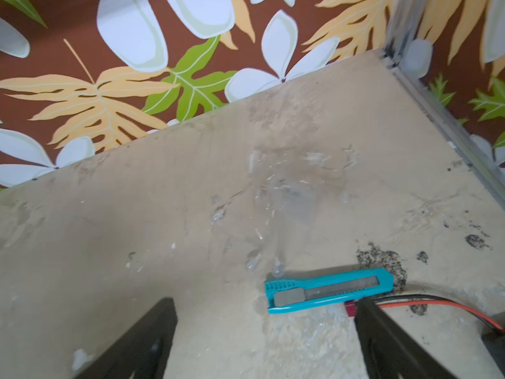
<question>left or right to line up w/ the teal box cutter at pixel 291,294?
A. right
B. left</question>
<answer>A</answer>
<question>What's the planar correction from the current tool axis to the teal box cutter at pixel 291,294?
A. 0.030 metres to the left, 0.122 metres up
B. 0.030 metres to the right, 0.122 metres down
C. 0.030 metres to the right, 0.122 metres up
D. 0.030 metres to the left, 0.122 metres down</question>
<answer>B</answer>
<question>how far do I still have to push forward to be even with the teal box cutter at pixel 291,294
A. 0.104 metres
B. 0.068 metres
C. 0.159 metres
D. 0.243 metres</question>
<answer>A</answer>
